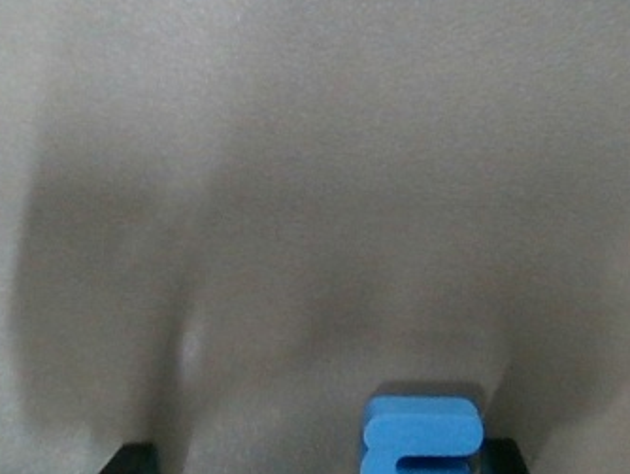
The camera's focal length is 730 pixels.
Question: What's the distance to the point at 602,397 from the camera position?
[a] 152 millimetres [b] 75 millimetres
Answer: a

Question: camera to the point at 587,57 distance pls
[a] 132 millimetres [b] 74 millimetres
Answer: a

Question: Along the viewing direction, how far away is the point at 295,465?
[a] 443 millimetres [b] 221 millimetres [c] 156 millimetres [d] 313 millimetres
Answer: c

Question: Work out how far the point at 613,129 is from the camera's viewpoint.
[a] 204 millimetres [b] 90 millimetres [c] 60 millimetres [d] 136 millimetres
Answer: d

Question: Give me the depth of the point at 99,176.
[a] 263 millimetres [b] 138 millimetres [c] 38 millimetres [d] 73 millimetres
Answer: b

